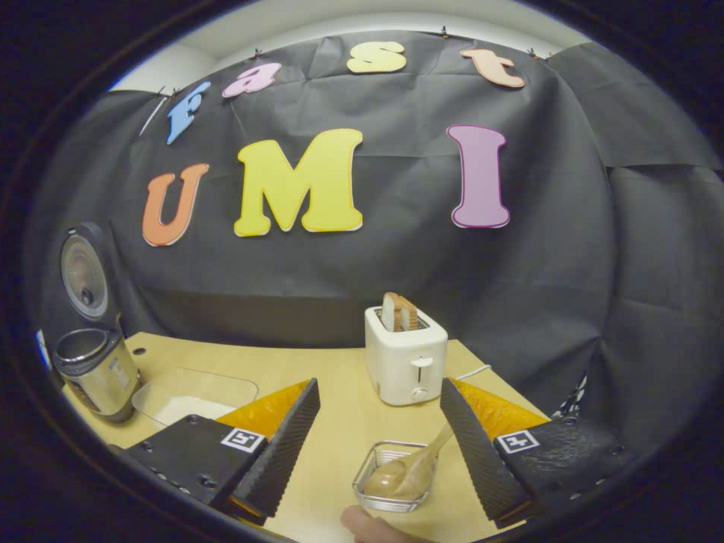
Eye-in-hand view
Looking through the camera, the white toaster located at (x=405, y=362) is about 363mm away.
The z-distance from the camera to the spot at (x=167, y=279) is 616mm.
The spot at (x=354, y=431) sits 322mm from the camera.
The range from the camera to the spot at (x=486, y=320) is 612mm.
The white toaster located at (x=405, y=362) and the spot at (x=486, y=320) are 373mm apart.
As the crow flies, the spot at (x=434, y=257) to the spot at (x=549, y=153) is 511mm.
